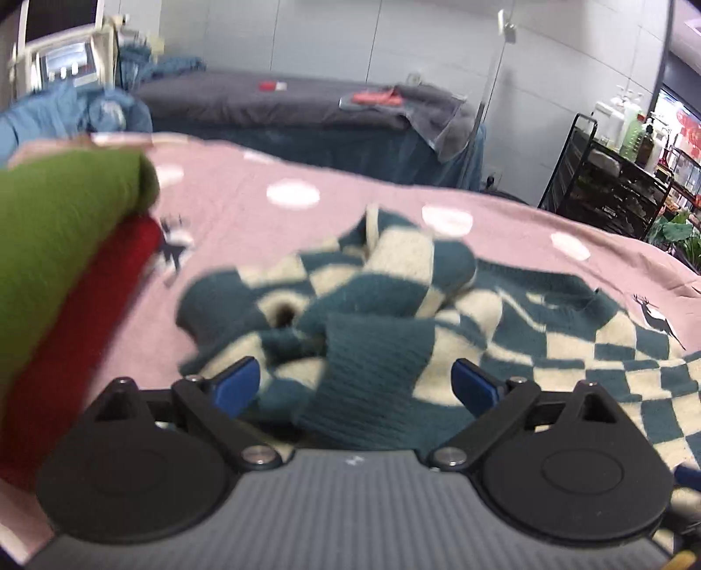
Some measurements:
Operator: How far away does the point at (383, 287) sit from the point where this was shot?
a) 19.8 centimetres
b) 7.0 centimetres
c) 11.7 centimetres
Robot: a) 19.8 centimetres
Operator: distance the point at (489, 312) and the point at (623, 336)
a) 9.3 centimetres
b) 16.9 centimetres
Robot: b) 16.9 centimetres
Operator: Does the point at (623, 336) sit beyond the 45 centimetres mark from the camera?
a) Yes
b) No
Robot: b) No
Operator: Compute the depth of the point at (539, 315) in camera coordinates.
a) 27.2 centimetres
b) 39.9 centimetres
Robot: a) 27.2 centimetres
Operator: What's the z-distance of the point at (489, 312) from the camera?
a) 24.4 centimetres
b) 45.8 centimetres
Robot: a) 24.4 centimetres
